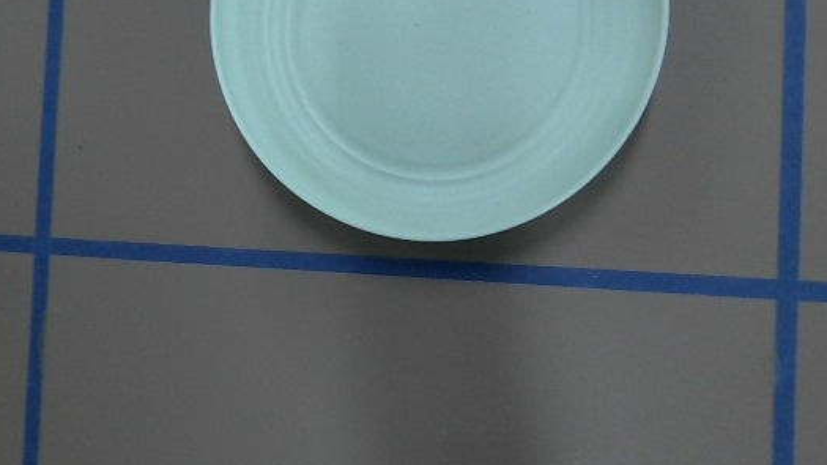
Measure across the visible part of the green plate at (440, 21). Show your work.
Physical span ~ 23.0 cm
Edge pixels: (210, 29), (667, 29)
Apparent span = 667 - 210 = 457 px
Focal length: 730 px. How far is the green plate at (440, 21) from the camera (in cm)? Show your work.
Depth = focal length * physical span / apparent span = 730 * 23.0 / 457 = 36.7 cm
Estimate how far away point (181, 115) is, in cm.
41.3
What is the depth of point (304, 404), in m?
0.398
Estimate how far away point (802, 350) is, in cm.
36.0
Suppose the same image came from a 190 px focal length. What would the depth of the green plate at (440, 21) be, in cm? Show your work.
Depth = focal length * physical span / apparent span = 190 * 23.0 / 457 = 9.6 cm
